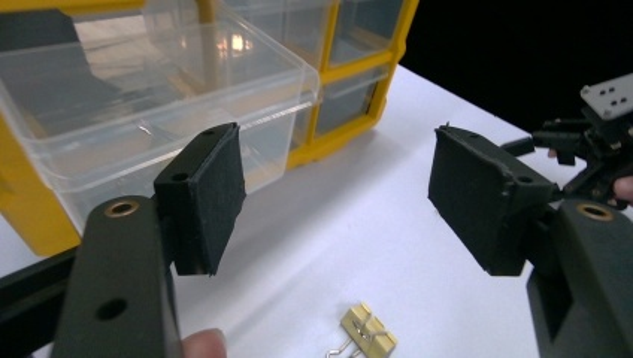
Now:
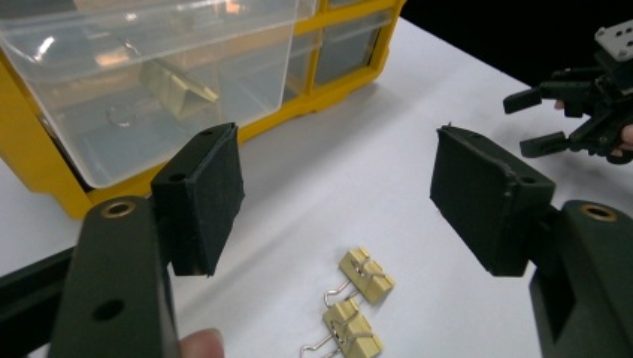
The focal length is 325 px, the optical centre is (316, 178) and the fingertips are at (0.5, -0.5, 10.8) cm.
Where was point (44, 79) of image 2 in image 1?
[72, 189]
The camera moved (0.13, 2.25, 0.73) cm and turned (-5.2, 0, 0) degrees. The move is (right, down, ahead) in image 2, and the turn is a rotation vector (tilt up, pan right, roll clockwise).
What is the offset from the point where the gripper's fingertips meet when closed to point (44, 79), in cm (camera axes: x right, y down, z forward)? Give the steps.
In image 1: (72, 189)
Lens distortion: small
With the camera's turn undone = (72, 189) rotated by (5.2, 0, 0) degrees = (72, 159)
Parallax in y = 159 - 79 = 80 px
Pixels from centre = 159 - 178 = -19 px
Depth = (focal length * move down - pixels from centre * move ahead) / parallax = (325 * 2.25 - (-19) * 0.73) / 80 = (731.25 - (-13.87)) / 80 = 745.12 / 80 = 9.3 cm
Right of the camera = (x - centre x) * depth / focal length = (44 - 316) * 9.3 / 325 = -7.8 cm
Down from the camera = (y - centre y) * depth / focal length = (79 - 178) * 9.3 / 325 = -2.8 cm
From the fingertips = (right, down, depth) - fingertips = (-7.8, -2.8, 9.3) - (0.5, -0.5, 10.8) = (-8.3, -2.3, -1.5) cm
Between the fingers? no
